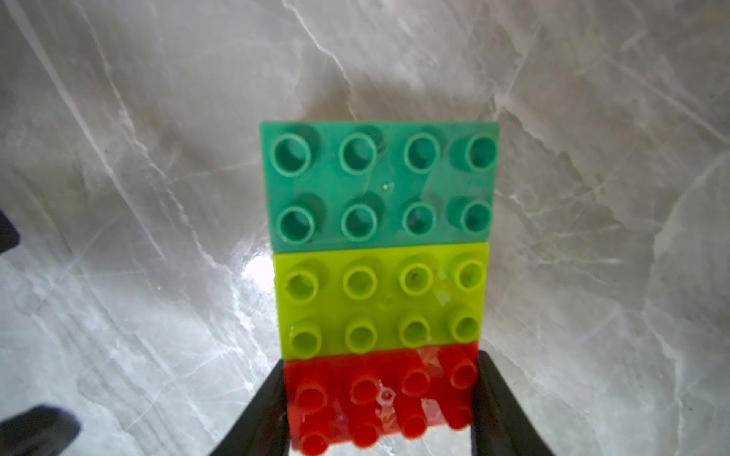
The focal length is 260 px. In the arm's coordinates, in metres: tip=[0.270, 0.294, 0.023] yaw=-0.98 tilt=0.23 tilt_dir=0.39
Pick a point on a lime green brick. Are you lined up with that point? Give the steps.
Lime green brick: pixel (363, 300)
Spot straight below the gripper: (364, 373)
Offset right in the picture ≈ -0.001 m
Offset up in the picture ≈ 0.036 m
Picture right, in the arm's axes = (cos(yaw), sin(yaw)) = (cos(-0.98), sin(-0.98)) = (0.557, -0.830)
Picture up, in the arm's axes = (-sin(yaw), cos(yaw)) = (0.830, 0.557)
Move = offset right × picture right + offset up × picture up = -0.001 × (0.557, -0.830) + 0.036 × (0.830, 0.557) = (0.029, 0.021) m
New position = tip + move = (0.270, 0.294) + (0.029, 0.021) = (0.299, 0.315) m
Length of the move = √(0.029² + 0.021²) = 0.036 m
Lined up (within 0.02 m)? 0.036 ≥ 0.02, so no
